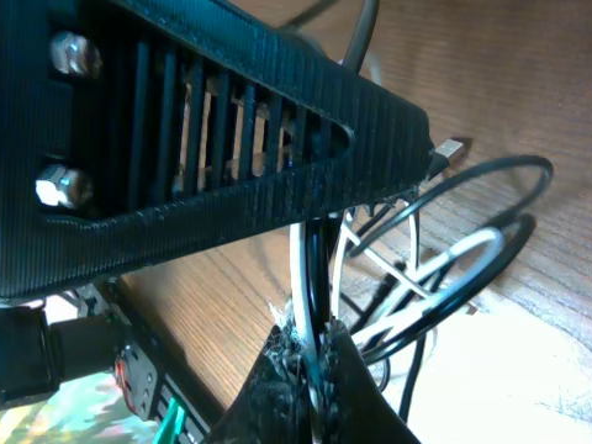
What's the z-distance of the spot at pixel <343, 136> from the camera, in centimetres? The depth is 7.4 cm.
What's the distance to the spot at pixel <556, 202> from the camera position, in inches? It's about 7.4 in away.
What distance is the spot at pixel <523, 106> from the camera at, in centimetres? It's about 19.6 cm away.
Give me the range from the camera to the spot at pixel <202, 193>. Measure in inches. 2.7 in, roughly.
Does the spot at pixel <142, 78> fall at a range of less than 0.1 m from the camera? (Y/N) Y
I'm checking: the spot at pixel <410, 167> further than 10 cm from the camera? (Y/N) N
